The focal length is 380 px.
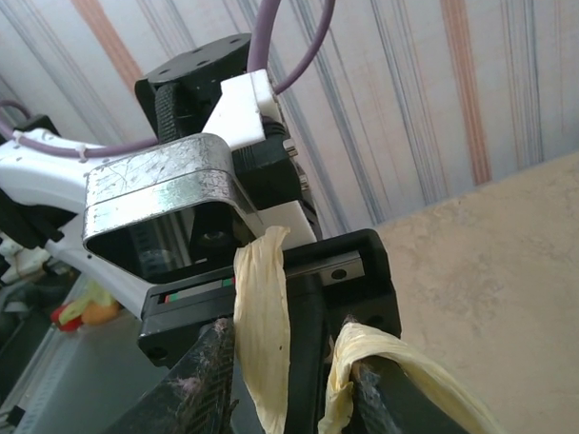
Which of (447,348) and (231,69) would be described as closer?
(231,69)

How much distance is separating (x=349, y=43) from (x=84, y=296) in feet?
2.492

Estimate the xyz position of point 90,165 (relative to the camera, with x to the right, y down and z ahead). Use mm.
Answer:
(-162, -42, 302)

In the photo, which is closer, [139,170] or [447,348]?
[139,170]

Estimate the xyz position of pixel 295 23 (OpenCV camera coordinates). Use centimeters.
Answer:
(1.0, -31.1, 59.4)

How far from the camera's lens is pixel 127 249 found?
99 millimetres

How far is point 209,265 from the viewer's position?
0.113m

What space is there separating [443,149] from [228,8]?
1.525ft

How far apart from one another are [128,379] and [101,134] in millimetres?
445

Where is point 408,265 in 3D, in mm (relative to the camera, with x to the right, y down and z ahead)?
(194, 78, 615)

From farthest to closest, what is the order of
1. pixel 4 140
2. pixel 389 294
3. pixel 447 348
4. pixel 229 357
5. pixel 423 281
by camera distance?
pixel 423 281 → pixel 447 348 → pixel 4 140 → pixel 389 294 → pixel 229 357

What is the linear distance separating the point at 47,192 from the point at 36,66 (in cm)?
40.3

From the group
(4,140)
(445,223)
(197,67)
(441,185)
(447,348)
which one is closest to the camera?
(197,67)

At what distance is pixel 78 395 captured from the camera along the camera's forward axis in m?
0.692

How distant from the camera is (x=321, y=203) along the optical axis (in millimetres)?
774

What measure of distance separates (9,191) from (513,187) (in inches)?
28.68

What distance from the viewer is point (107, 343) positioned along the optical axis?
781mm

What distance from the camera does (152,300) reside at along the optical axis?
0.490 ft

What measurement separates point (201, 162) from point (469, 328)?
1.627ft

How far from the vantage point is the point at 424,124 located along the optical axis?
697 millimetres

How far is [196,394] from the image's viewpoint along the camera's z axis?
0.223ft

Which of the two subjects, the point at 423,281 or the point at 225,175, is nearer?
the point at 225,175

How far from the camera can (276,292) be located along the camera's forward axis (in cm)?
10.9
